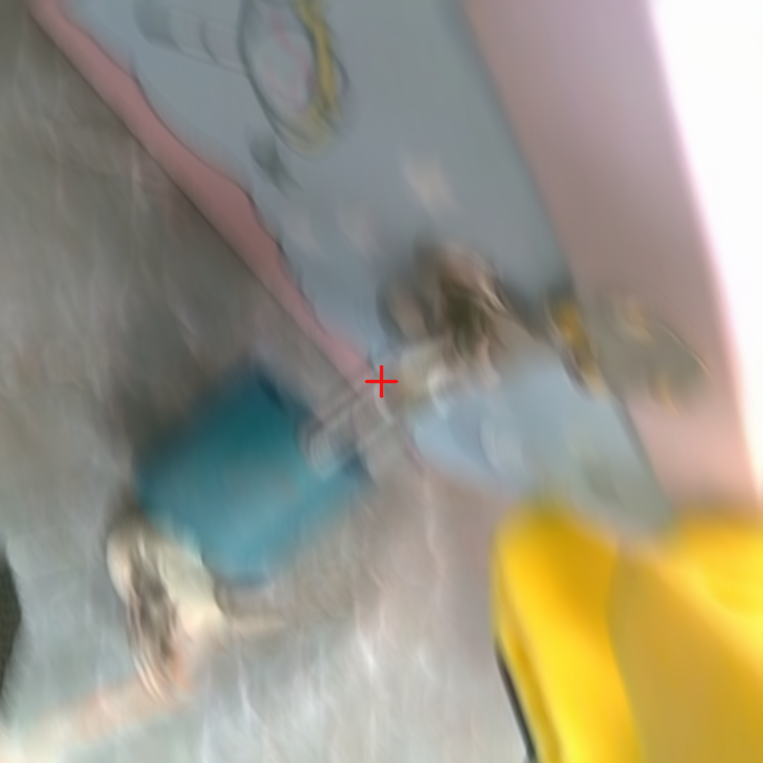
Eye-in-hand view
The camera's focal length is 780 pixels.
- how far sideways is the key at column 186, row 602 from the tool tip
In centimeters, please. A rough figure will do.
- left: 2 cm
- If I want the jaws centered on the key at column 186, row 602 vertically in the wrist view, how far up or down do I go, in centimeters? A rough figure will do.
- down: 3 cm
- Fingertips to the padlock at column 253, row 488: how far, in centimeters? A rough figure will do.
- 2 cm
